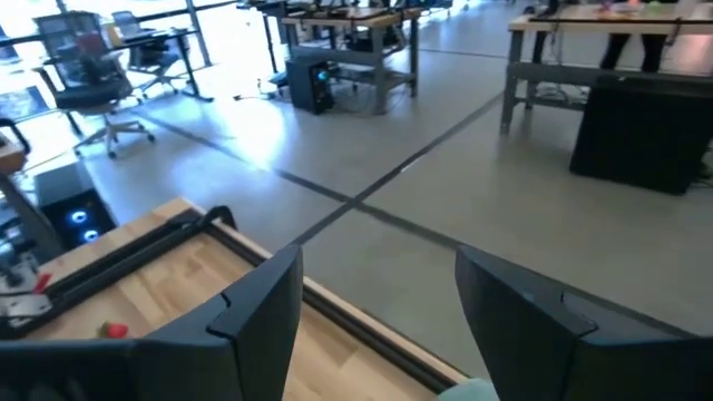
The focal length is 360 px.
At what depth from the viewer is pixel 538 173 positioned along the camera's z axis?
236.7 cm

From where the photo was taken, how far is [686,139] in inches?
72.93

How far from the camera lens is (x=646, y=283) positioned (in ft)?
5.121

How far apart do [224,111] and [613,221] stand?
368.5cm

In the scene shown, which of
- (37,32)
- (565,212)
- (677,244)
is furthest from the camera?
(37,32)

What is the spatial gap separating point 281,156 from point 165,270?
2.325 m

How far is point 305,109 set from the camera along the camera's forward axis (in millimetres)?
3779

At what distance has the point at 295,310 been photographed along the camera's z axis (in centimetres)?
9.4

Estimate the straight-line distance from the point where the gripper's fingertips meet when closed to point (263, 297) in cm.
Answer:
4.8

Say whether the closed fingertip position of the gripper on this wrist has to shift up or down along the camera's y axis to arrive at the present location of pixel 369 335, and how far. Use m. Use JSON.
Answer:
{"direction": "down", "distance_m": 0.178}

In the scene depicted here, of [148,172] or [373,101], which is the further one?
[373,101]

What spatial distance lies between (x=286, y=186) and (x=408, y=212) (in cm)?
90.1

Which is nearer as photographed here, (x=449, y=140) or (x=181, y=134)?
(x=449, y=140)

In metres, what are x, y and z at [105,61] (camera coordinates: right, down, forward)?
(-2.345, -1.288, 3.373)

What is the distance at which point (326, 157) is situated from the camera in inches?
112.36

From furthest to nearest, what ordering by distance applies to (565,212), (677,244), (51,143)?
(51,143), (565,212), (677,244)

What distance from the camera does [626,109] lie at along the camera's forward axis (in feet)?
6.446

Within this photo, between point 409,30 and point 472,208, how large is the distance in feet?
7.629

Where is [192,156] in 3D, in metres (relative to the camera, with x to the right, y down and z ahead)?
(-1.410, -0.368, 3.134)

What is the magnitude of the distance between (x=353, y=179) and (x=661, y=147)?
177.5 cm

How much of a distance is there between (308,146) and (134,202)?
4.478 feet

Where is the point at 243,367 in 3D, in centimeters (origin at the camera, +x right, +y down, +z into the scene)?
(-1.8, 2.7, 5.9)

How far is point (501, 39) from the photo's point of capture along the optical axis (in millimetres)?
4846

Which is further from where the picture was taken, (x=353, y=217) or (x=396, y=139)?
(x=396, y=139)

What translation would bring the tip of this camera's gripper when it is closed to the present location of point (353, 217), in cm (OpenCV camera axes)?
(-1.9, 9.4, 207.3)

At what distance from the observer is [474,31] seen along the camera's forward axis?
5.178 metres

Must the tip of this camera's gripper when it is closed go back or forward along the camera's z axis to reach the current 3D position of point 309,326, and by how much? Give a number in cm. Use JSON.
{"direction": "forward", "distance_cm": 44.6}
